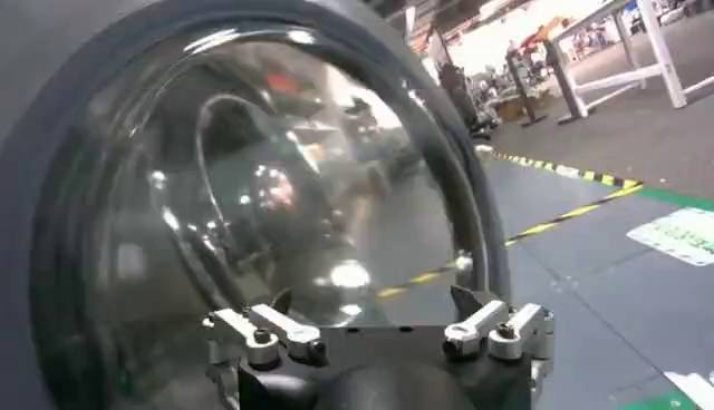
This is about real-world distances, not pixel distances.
| line length the spot at pixel (560, 250) to the spot at pixel (577, 155) | 4.4 ft |
| the spot at pixel (577, 155) depth estimate | 7.8 ft |
| the spot at pixel (618, 99) compared to the spot at pixel (679, 155), nearer | the spot at pixel (679, 155) |
